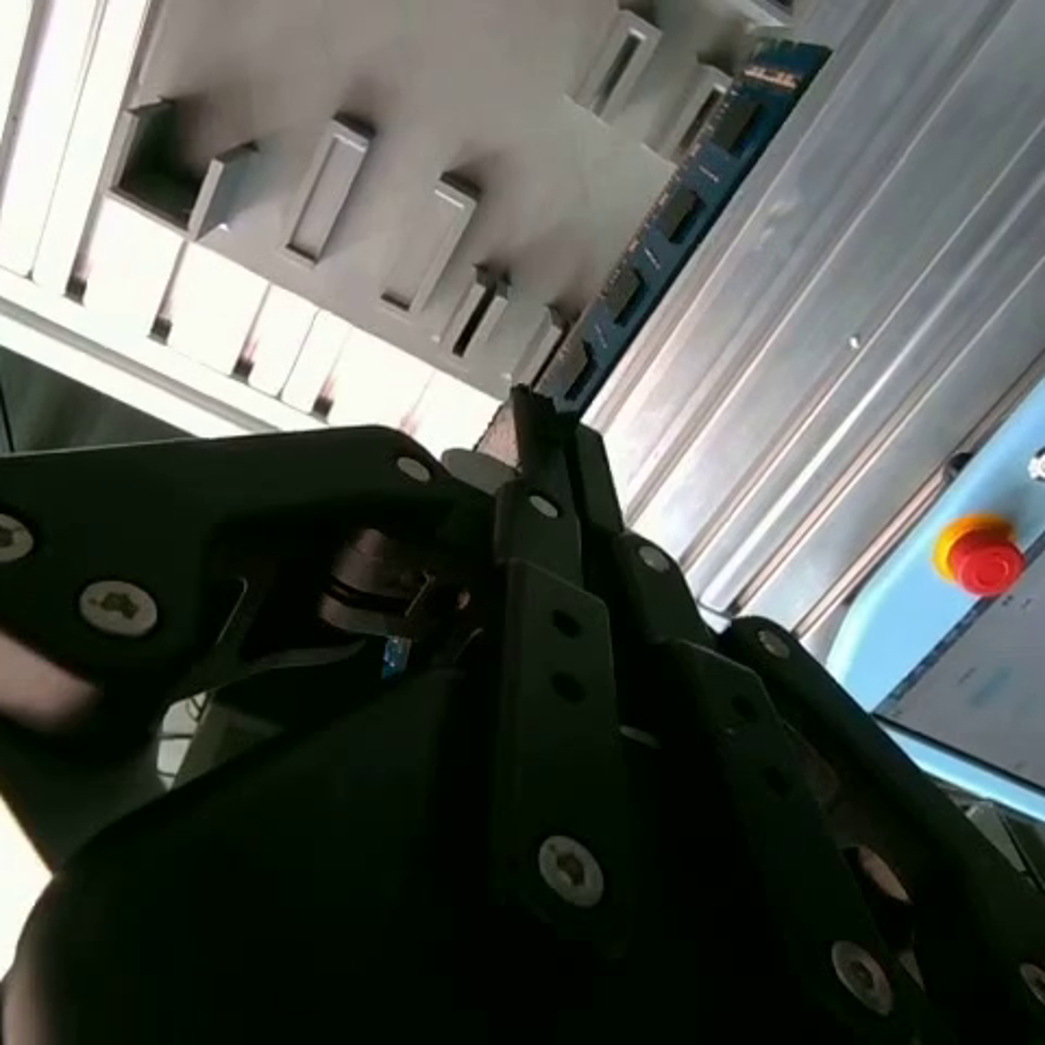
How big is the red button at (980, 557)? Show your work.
True span ~ 3.0 cm
Endpoints: (960, 537), (1009, 587)
Apparent span = sqrt((1009 - 960)**2 + (587 - 537)**2) = 70 px
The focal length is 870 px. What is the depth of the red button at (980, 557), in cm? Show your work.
Depth = focal length * true span / apparent span = 870 * 3.0 / 70 = 37.3 cm
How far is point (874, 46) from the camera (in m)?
0.324
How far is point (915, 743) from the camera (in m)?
0.452
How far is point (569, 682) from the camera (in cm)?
9.0
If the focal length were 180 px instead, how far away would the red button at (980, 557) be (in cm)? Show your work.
Depth = focal length * true span / apparent span = 180 * 3.0 / 70 = 7.7 cm
